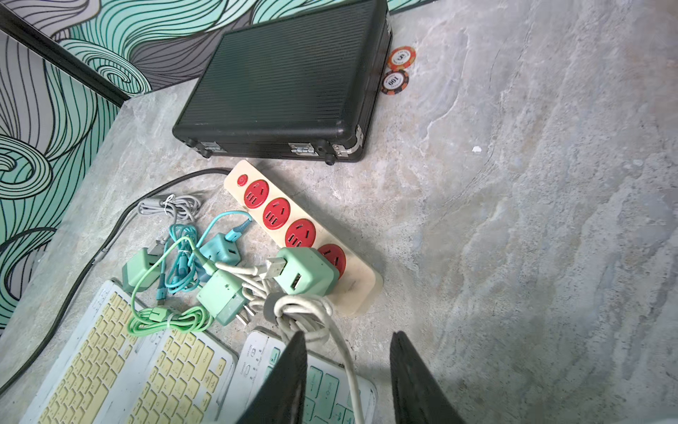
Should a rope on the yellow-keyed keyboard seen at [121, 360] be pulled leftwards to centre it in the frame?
No
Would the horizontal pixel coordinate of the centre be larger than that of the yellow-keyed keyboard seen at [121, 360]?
Yes
